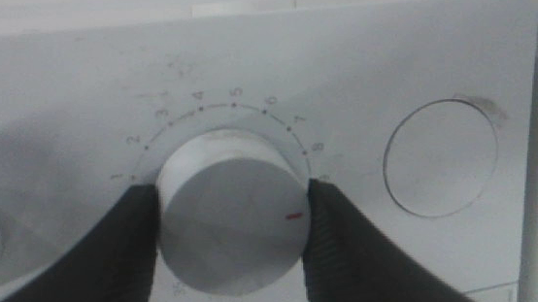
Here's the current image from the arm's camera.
For my lab report, what is the width of the white numbered timer knob? In centimetres, please. No need to be exact. Approximately 3 cm
Between the white numbered timer knob @ (227, 212) and the round button @ (441, 158), how far is it? In centimetres, please. No need to be exact. Approximately 7 cm
Which of the round button and the white numbered timer knob is the camera farther from? The round button
